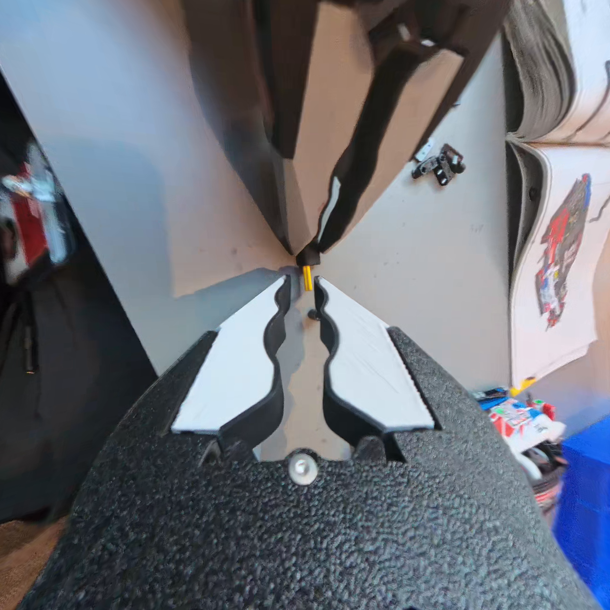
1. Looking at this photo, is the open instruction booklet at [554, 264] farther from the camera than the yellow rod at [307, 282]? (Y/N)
Y.
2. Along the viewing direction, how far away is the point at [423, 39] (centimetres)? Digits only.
9.4
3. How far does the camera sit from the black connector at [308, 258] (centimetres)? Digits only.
15.5
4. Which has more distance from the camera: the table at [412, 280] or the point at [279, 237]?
table at [412, 280]
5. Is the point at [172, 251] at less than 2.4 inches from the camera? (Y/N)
N.
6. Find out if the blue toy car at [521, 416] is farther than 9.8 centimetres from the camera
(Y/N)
Y.
